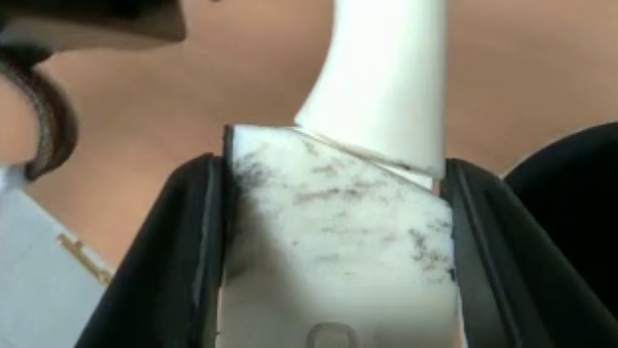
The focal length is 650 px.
Measured from the camera, pixel (8, 283) sits behind pixel (364, 72) by 1040 millimeters.
Measured from the camera, pixel (56, 327) sits behind pixel (575, 22) by 737 millimeters.
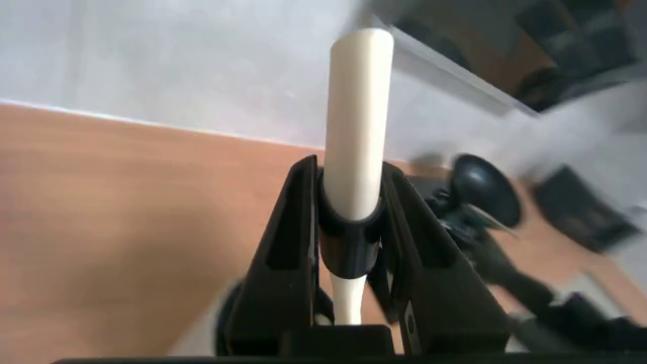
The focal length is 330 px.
Measured from the camera, pixel (412, 139) sits behind pixel (259, 178) by 394 millimeters.
